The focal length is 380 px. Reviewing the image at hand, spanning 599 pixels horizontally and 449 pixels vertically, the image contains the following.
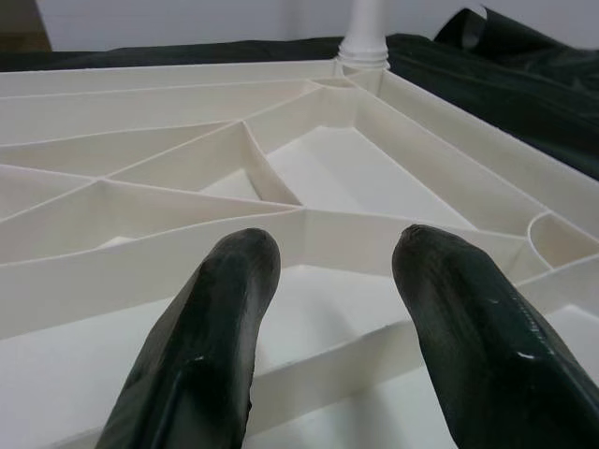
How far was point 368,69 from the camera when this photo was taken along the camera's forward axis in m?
0.33

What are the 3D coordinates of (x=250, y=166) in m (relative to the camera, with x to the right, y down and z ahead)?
(-0.035, -0.035, 0.240)

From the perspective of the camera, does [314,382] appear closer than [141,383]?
No

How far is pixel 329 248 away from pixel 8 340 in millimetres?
129

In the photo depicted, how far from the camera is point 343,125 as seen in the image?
1.035 feet

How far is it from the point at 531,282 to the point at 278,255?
0.360 feet

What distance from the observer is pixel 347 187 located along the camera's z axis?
0.791 ft

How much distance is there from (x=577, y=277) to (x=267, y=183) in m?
0.15

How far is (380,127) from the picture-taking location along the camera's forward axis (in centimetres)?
28.5

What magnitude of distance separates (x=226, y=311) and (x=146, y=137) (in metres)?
0.19

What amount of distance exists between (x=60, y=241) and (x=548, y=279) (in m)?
0.21

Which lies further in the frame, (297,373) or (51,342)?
(51,342)

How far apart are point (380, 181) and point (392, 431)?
16.1cm

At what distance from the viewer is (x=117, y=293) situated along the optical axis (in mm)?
155

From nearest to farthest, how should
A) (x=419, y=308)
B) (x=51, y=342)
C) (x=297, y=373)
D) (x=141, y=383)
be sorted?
1. (x=141, y=383)
2. (x=419, y=308)
3. (x=297, y=373)
4. (x=51, y=342)

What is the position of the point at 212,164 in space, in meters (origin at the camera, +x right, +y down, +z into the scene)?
(-0.056, -0.035, 0.229)

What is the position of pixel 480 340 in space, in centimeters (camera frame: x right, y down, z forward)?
(2.8, 1.9, 6.1)

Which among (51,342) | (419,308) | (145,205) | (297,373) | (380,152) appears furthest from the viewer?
(380,152)

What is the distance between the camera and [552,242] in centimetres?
17.8

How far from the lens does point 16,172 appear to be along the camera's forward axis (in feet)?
0.57

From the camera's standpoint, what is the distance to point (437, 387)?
0.256 ft

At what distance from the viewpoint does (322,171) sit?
25.6cm

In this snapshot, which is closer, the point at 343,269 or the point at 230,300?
the point at 230,300
